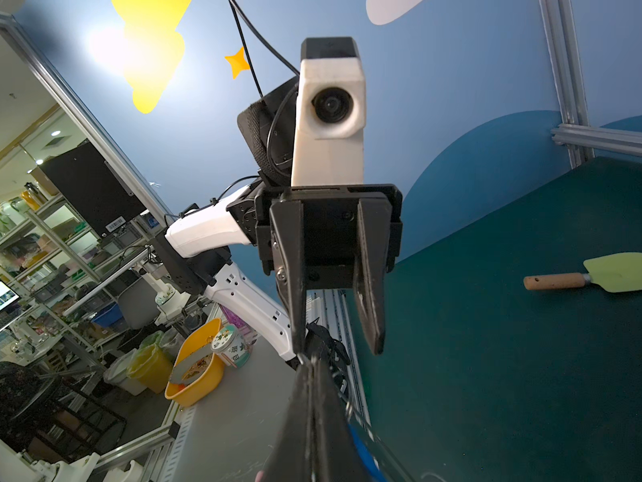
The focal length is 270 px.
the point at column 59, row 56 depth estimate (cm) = 55.0
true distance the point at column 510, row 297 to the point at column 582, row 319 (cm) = 10.0
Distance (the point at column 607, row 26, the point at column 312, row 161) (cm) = 76.2
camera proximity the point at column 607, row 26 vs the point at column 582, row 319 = point at column 582, row 319
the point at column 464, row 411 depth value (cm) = 44.3
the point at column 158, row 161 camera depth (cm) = 66.5
